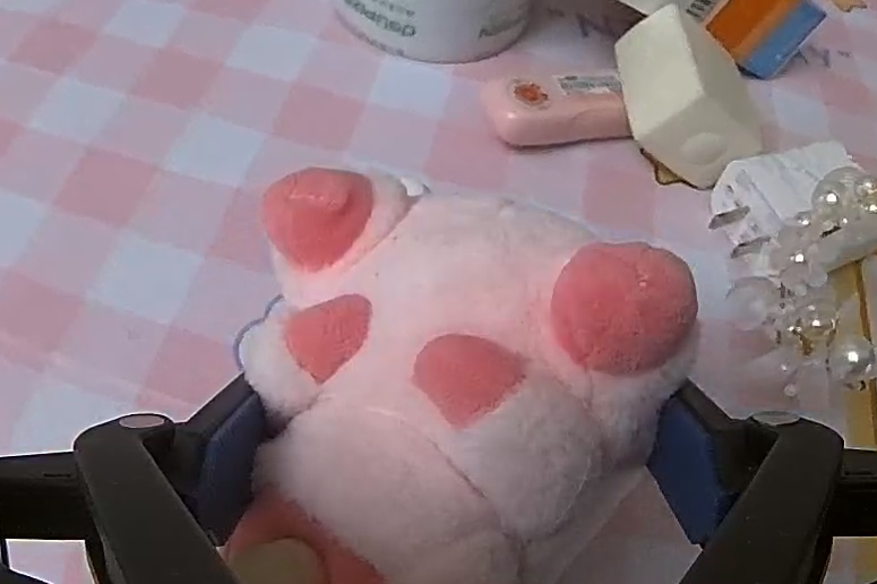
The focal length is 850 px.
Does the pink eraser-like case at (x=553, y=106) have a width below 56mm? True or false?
true
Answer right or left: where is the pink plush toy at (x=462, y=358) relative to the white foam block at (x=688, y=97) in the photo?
left
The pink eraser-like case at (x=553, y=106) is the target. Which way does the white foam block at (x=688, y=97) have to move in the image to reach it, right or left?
left
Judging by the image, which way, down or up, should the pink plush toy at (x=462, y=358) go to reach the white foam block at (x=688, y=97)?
up
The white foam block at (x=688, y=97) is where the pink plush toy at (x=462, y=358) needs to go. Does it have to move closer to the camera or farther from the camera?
farther
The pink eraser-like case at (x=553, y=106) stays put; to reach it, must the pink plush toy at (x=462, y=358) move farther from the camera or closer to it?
farther
